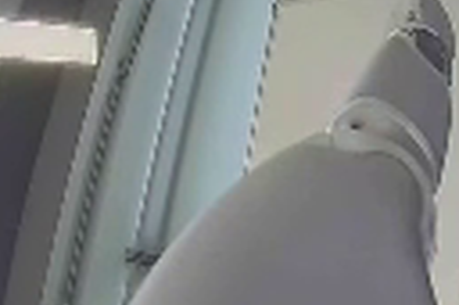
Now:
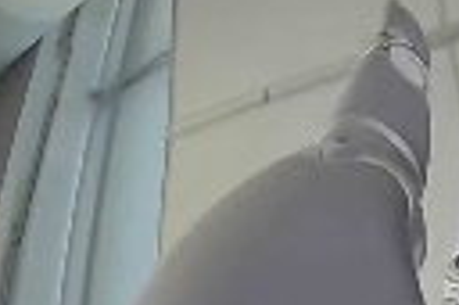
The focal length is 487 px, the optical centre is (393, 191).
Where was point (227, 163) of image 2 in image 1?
[336, 36]
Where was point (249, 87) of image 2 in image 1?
out of view
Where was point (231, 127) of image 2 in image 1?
[344, 1]
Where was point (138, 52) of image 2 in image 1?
out of view
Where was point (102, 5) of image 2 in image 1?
out of view
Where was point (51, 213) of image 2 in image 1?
[157, 56]
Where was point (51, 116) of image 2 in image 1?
out of view
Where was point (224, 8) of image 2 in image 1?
out of view
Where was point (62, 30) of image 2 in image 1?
out of view
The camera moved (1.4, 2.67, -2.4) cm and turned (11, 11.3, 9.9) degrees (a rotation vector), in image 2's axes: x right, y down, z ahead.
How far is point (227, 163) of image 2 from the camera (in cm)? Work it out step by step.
Same point in image 1: (336, 36)
Lens distortion: too large to triangulate
Estimated depth ≈ 131.4 cm
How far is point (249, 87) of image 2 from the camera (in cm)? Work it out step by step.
Same point in image 1: out of view, so can't triangulate
Estimated depth ≈ 134.8 cm
